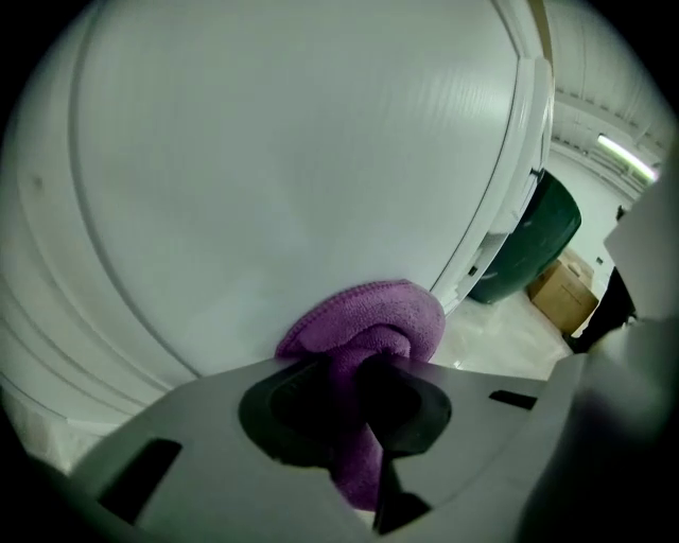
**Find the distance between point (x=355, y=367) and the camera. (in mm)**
approx. 87 millimeters

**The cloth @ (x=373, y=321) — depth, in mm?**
approx. 93 millimeters

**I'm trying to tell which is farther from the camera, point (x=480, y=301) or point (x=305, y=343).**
point (x=480, y=301)

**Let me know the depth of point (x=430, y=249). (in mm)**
approx. 94 millimeters

